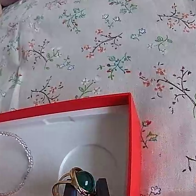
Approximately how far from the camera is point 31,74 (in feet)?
0.951

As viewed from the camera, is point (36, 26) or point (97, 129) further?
point (36, 26)

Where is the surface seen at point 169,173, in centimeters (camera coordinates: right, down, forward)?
(6.5, 6.4, 14.8)

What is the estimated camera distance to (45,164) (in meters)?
0.160

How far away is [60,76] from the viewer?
0.850 ft

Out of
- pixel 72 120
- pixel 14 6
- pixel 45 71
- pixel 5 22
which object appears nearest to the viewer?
pixel 72 120

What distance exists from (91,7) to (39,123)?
0.696 ft

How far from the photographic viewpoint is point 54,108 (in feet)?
0.563

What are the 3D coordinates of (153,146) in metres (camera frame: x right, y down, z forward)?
(0.053, 0.044, 0.168)

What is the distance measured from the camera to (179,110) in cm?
17.6

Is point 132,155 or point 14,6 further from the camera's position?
point 14,6

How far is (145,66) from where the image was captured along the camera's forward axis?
216mm

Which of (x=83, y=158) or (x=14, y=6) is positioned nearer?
(x=83, y=158)

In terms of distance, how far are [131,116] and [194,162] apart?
0.251 ft

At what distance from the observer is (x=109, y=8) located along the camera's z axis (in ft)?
0.912

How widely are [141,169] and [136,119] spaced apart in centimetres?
4.7

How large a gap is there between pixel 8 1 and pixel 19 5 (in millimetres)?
169

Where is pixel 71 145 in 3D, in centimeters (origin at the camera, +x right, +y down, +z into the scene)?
(-2.3, 4.1, 16.1)

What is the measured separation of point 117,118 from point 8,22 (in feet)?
1.190

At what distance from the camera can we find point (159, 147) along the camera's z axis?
0.165 metres

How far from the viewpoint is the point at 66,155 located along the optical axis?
15.7 centimetres

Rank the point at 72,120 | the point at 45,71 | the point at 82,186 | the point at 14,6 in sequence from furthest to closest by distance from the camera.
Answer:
the point at 14,6, the point at 45,71, the point at 72,120, the point at 82,186

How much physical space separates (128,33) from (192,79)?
113 mm
